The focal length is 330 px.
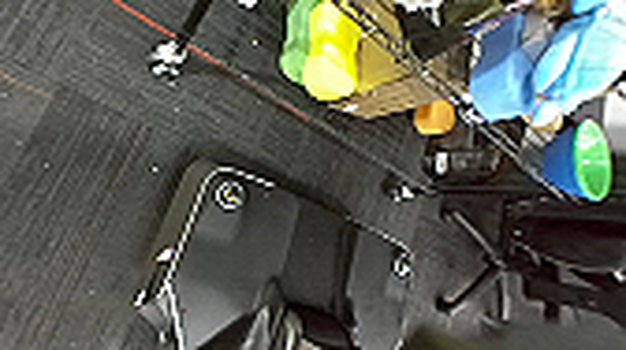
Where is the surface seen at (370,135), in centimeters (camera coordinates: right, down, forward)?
(23.2, -18.2, 125.0)

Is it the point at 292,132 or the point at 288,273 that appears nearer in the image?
the point at 288,273

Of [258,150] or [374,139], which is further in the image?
[374,139]

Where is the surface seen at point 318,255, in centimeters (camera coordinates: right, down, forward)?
(2.4, 17.4, 82.2)

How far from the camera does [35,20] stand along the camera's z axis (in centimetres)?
73.5

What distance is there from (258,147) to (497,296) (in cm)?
144.6

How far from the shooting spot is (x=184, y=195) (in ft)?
2.28

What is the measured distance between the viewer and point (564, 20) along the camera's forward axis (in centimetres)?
51.9

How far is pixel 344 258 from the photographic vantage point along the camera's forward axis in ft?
2.81

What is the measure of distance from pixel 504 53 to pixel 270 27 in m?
0.71

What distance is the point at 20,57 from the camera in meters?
0.72

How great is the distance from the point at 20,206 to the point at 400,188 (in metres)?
1.09

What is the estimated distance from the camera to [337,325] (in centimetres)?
71.7

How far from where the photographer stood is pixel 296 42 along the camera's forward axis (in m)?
0.80

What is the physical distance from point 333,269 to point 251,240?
9.87 inches

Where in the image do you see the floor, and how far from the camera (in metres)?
(80, 169), 0.784 metres

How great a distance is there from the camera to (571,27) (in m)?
0.48

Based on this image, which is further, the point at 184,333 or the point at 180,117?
the point at 180,117
